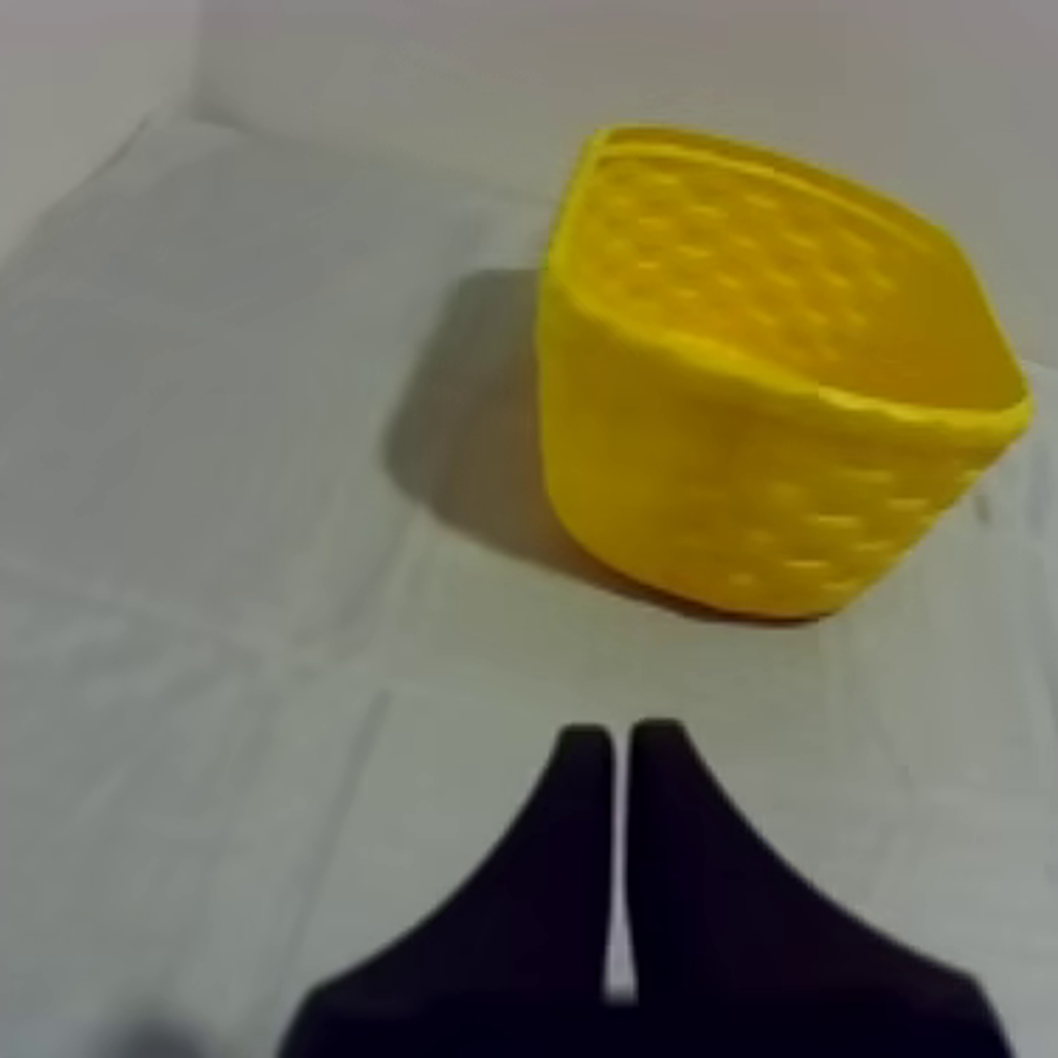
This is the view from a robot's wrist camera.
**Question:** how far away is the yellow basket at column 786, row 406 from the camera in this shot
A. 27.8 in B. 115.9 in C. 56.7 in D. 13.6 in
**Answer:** D

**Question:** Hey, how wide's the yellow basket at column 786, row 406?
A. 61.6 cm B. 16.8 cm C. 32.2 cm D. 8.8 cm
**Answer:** B

